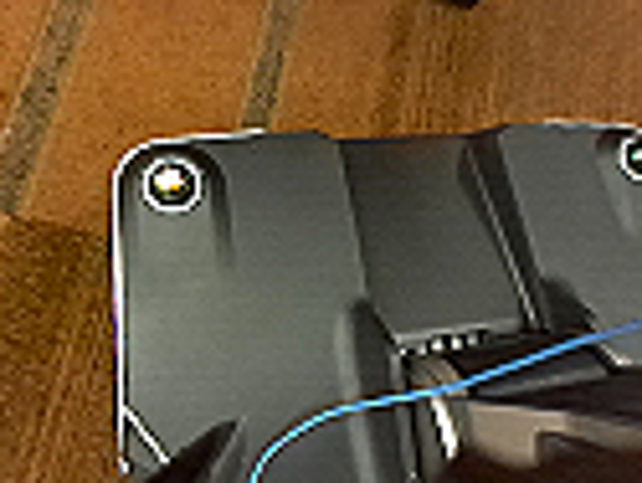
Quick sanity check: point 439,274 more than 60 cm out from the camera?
No
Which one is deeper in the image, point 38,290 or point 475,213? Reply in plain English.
Of the two, point 475,213 and point 38,290, the farther is point 38,290.
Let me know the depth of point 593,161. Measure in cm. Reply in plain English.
The image puts point 593,161 at a depth of 54.8 cm.
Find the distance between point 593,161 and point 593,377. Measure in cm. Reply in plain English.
Point 593,161 and point 593,377 are 30.2 cm apart.
